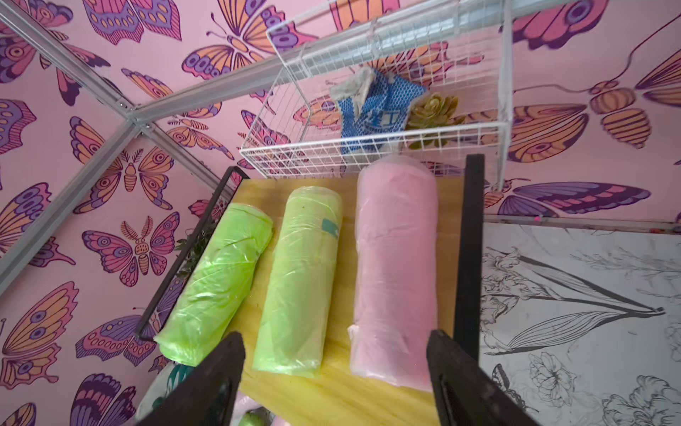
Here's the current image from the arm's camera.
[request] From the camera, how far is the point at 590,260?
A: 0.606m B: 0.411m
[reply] B
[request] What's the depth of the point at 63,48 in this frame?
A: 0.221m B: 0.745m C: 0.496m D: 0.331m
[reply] C
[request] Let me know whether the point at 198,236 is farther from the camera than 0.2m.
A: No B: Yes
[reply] B
